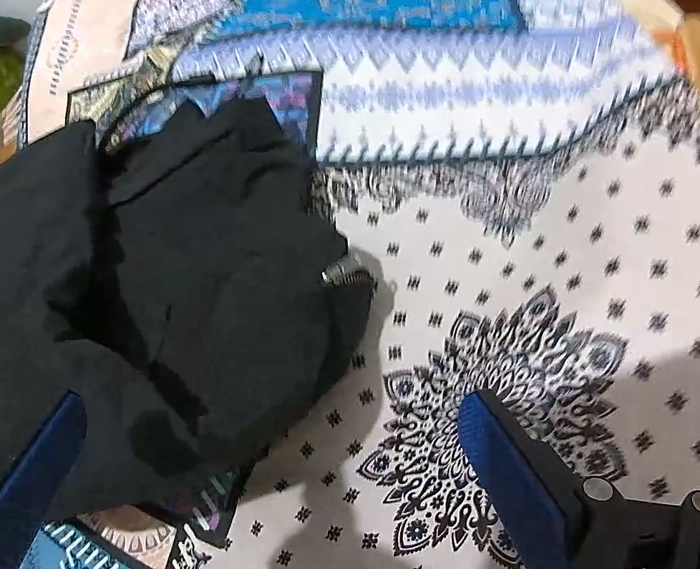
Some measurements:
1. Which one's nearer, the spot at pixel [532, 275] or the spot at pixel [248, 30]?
spot at pixel [532, 275]
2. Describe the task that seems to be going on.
A gripper seems to be reaching toward a dark zippered cloth item, perhaps to handle it or work its zipper.
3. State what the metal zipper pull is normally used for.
It is normally gripped to open or close a zipper.
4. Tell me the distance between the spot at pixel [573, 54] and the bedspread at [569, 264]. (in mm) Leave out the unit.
156
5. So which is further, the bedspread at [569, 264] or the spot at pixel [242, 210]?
spot at pixel [242, 210]
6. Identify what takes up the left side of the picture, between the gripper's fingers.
It is a crumpled black fabric item that has a zipper pull, possibly a bag or a garment.
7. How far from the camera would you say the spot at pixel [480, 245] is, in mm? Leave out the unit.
184
